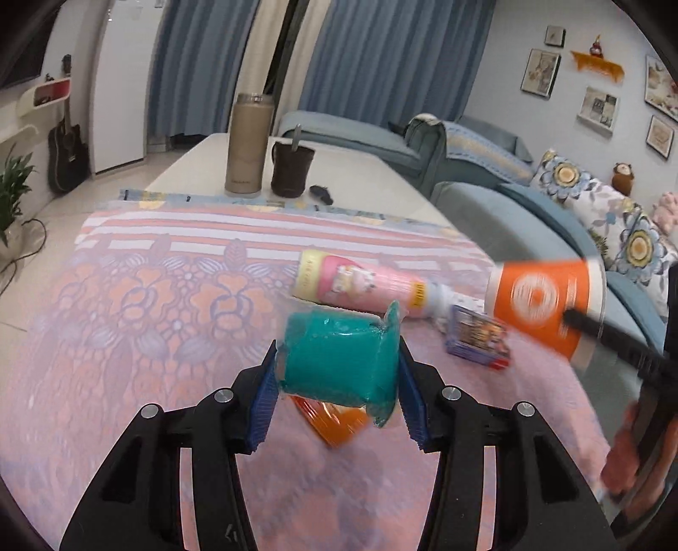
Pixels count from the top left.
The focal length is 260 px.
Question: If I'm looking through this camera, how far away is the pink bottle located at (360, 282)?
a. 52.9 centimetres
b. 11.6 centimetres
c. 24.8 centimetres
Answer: c.

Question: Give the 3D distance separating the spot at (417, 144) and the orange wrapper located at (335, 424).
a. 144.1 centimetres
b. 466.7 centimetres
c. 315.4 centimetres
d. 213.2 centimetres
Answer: a.

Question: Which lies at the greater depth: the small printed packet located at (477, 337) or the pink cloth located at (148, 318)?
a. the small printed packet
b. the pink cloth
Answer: a.

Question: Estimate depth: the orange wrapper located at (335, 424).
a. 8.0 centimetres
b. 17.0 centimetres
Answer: b.

